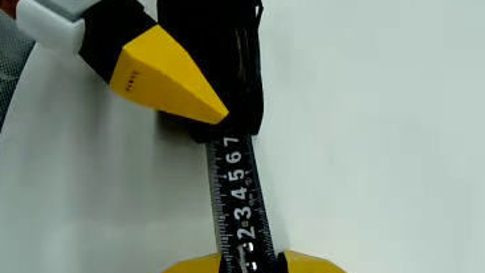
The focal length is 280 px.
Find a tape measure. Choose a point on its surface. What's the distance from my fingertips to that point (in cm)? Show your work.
Where the fingertips would meet: at (264, 250), depth ≈ 12.5 cm
Tape measure: at (244, 237), depth ≈ 11.9 cm
Ahead = object depth − fingertip depth = 11.9 − 12.5 = -0.6 cm
Right of the fingertips ≈ -0.9 cm
Down from the fingertips ≈ -1.0 cm
Straight-line distance = √(ahead² + right² + down²) = √((-0.6)² + (-0.9)² + (-1.0)²) = 1.5 cm
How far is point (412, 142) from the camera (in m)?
0.151
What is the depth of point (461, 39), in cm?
19.7
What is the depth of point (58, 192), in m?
0.146
